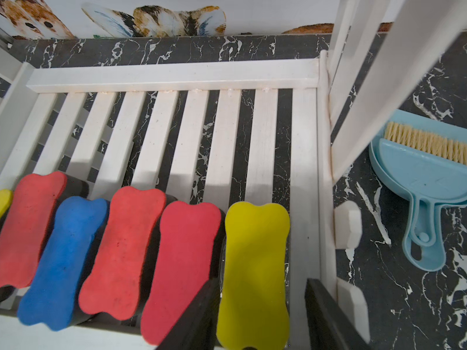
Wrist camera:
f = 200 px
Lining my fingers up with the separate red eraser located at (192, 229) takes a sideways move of 4.3 centimetres to the left.
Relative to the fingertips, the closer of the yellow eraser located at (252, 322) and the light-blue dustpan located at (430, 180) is the yellow eraser.
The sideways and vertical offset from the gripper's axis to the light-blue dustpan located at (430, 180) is 20.4 centimetres to the right and 2.3 centimetres down.
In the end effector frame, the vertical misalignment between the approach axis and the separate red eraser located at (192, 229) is 0.9 centimetres up.
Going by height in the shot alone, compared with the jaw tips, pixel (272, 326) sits lower.
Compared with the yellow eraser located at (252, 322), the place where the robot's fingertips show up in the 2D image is higher.
